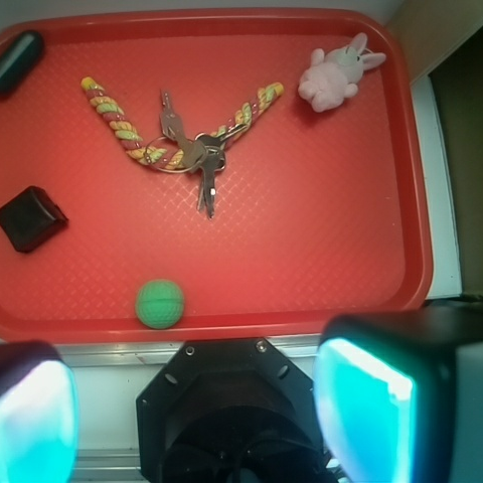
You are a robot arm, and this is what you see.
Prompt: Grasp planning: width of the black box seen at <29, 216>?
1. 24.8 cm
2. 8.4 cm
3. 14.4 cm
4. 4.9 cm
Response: 4. 4.9 cm

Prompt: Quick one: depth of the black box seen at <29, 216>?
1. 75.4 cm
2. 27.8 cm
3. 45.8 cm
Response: 2. 27.8 cm

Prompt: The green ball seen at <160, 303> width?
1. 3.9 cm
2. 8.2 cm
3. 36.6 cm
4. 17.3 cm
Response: 1. 3.9 cm

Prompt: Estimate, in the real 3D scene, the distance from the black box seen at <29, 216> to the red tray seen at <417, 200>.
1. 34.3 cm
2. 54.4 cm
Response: 1. 34.3 cm

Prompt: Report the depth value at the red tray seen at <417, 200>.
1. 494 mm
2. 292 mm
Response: 2. 292 mm

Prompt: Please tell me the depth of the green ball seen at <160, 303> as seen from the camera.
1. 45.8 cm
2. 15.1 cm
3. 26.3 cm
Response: 3. 26.3 cm

